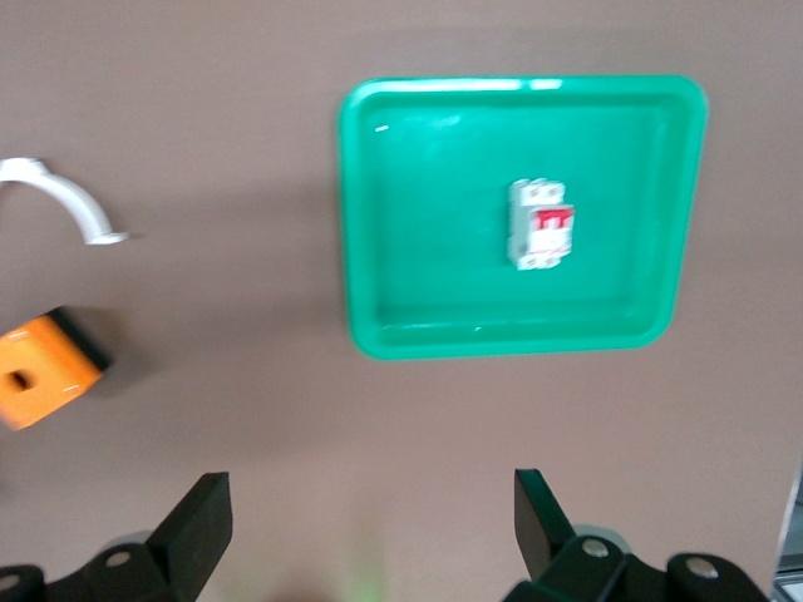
- From the wrist camera view, is the green tray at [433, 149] on the gripper's left side? (Y/N)
- N.
- Up or down, going by the wrist camera, to point the end effector at the green tray? Answer in a sentence.
- It has to go up to point at the green tray.
- Still short of the green tray after the jaws advance 70 centimeters straight ahead? (Y/N)
- N.
